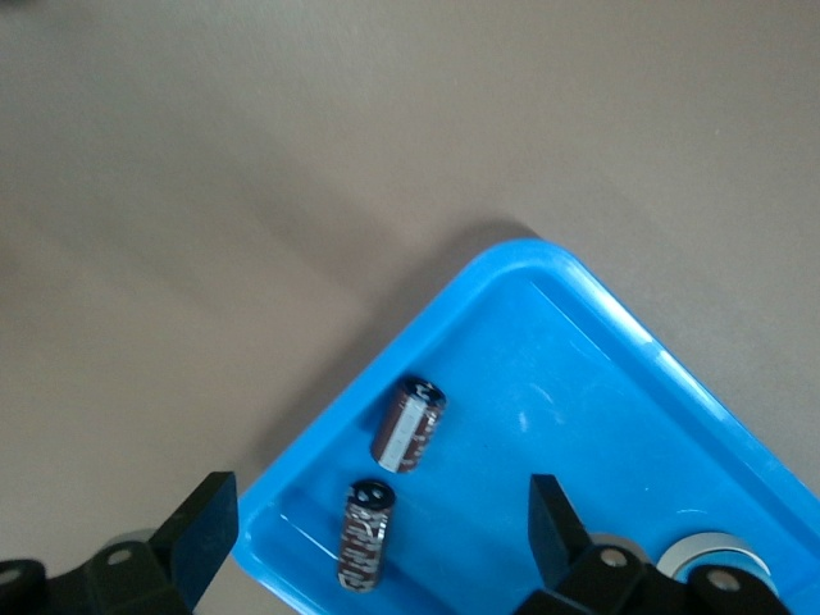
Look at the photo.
Measured only along the gripper's pointing direction, how far away from the fingertips is the blue tray @ x=561, y=390 (cm)? Roughly is fine. Write numbers in words. Twelve centimetres
How far ahead, along the approach direction, is the dark brown capacitor @ x=417, y=409 from the gripper fingers (cm)? Roughly is fine. Write numbers in words. Ten centimetres
What translation, sideways and vertical only, points the jaws at the dark brown capacitor @ x=417, y=409 (cm)? Roughly is fine. Write numbers in words. One centimetre right / zero centimetres up
My fingers vs the blue tray @ x=561, y=390: how far apart, left to right (cm)? Roughly is fine. Write numbers in words. Ten centimetres right
